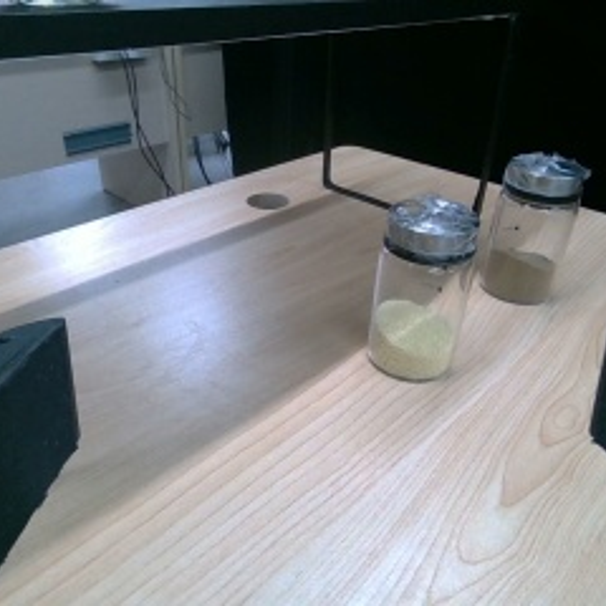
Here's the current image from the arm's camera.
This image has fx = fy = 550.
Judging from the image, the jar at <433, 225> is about 13.1 cm long.
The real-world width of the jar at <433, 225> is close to 6.2 cm.
